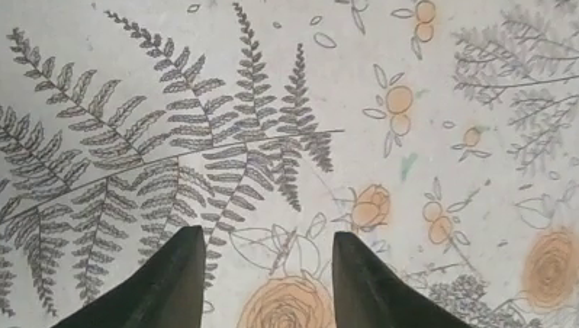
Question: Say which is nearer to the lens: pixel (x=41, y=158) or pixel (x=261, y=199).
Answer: pixel (x=41, y=158)

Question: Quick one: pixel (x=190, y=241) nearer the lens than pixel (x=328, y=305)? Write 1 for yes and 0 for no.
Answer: 1

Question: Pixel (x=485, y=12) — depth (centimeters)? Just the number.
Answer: 26.5

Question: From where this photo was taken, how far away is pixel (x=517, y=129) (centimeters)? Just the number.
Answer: 28.2

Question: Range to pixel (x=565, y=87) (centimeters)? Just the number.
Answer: 29.4

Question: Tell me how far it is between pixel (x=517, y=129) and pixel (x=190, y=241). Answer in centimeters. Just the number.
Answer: 19.5

